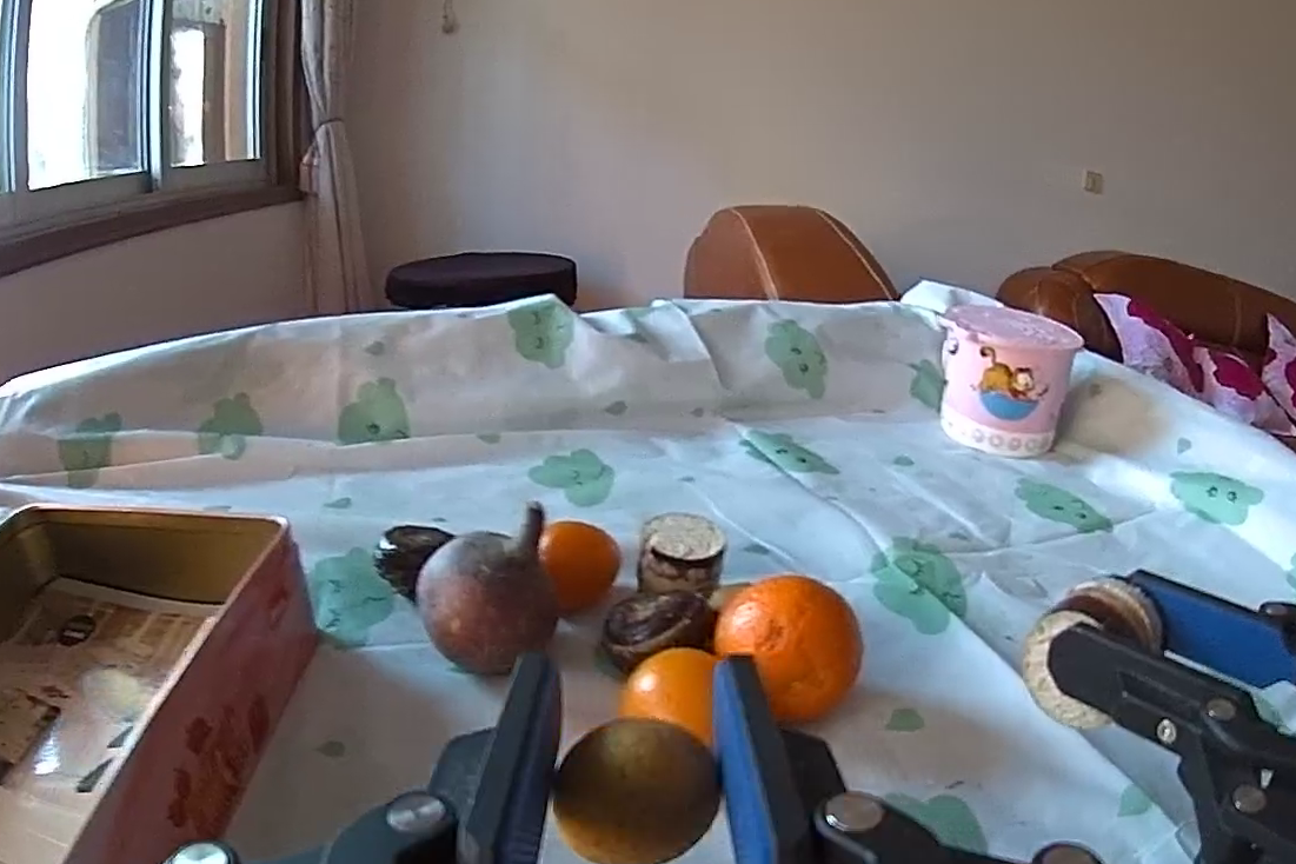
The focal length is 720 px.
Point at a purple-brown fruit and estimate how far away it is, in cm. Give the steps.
Pixel: (489, 602)
Edges: (427, 630), (548, 575)
Apparent span = √((548 − 427)² + (630 − 575)²) = 133 px
Actual span ≈ 4.3 cm
Distance = focal length × actual span ÷ apparent span = 720 × 4.3 ÷ 133 = 23.3 cm
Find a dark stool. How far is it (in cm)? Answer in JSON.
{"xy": [456, 277], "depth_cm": 201.2}
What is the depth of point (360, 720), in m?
0.210
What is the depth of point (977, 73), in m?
2.083
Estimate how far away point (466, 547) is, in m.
0.229
